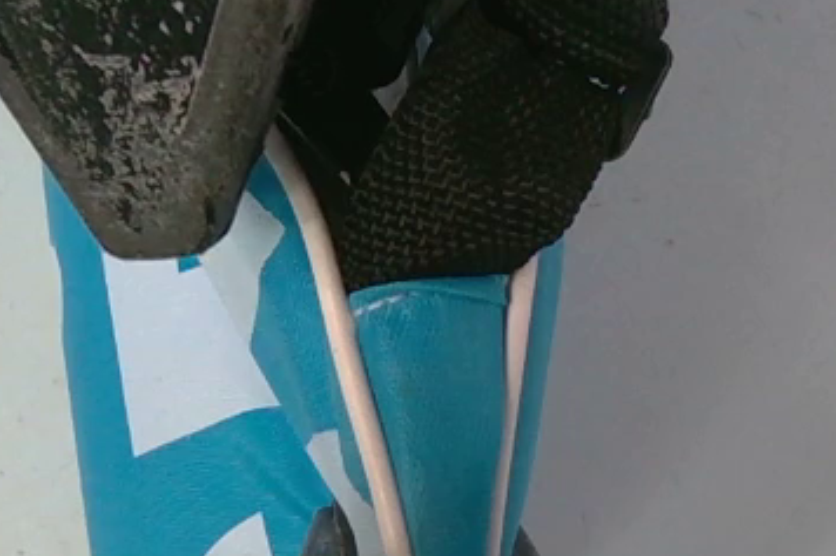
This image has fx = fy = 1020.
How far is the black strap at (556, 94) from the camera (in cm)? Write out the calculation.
True span ≈ 2.2 cm
Edges: (443, 30), (633, 138)
Span in the image = √((633 - 443)² + (138 - 30)²) = 219 px
Distance from the camera = focal length · true span / span in the image = 1020 · 2.2 / 219 = 10.2 cm
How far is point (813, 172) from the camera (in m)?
0.357
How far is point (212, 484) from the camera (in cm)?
17.2
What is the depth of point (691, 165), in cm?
34.9
